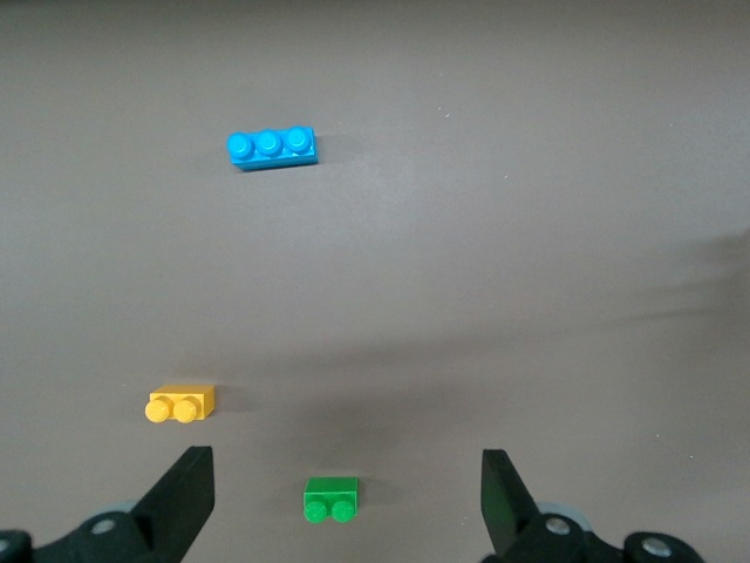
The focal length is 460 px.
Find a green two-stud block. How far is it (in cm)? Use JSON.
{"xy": [329, 495], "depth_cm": 53.5}
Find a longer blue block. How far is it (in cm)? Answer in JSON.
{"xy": [272, 147], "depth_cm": 49.1}
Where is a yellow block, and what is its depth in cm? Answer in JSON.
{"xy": [185, 404], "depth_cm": 51.0}
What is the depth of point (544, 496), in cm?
58.3
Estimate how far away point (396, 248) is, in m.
0.553
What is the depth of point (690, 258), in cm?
56.5
